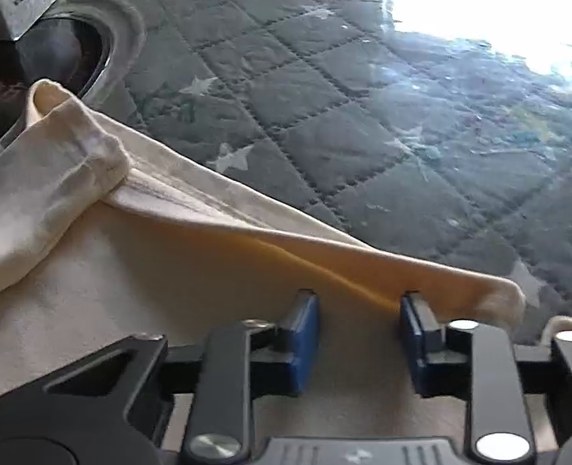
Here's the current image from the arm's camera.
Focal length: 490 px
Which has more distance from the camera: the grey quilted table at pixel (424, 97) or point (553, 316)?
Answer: the grey quilted table at pixel (424, 97)
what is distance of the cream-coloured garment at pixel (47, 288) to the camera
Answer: 0.189 meters
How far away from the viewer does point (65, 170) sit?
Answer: 0.219 meters
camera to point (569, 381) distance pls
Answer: 0.070 meters
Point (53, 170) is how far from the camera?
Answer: 0.220 meters
